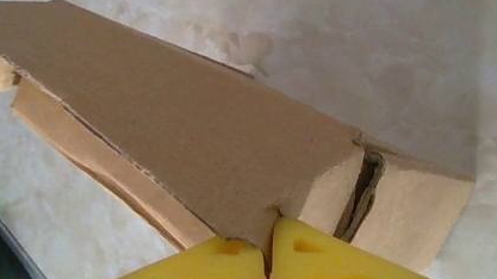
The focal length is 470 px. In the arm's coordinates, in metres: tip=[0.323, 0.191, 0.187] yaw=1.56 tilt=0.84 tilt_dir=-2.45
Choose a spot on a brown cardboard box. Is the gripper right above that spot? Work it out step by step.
Brown cardboard box: at (202, 148)
Going straight down, the gripper lands at: (368, 216)
Error right in the picture ≈ -0.015 m
Error up in the picture ≈ 0.020 m
Picture right, in the arm's axes = (cos(yaw), sin(yaw)) = (cos(1.56), sin(1.56)) = (0.011, 1.000)
Picture up, in the arm's axes = (-sin(yaw), cos(yaw)) = (-1.000, 0.011)
Move = error right × picture right + error up × picture up = -0.015 × (0.011, 1.000) + 0.020 × (-1.000, 0.011) = (-0.020, -0.015) m
Goal = tip + move = (0.323, 0.191) + (-0.020, -0.015) = (0.303, 0.176) m
Length of the move = √((-0.020)² + (-0.015)²) = 0.025 m
Lined up (within 0.02 m)? 0.025 ≥ 0.02, so no
